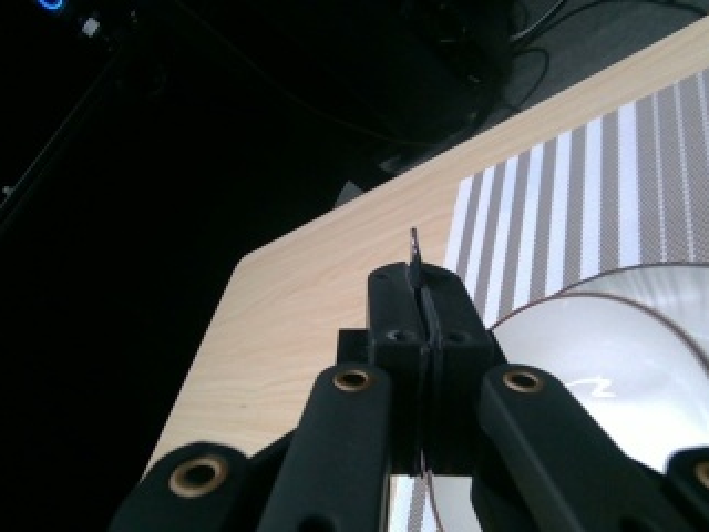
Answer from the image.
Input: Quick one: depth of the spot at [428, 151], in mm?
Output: 1688 mm
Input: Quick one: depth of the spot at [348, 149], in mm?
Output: 1658 mm
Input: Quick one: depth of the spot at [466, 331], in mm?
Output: 83 mm
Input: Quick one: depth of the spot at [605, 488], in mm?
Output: 51 mm
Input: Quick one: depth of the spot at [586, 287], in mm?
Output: 242 mm
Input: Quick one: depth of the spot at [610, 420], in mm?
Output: 190 mm
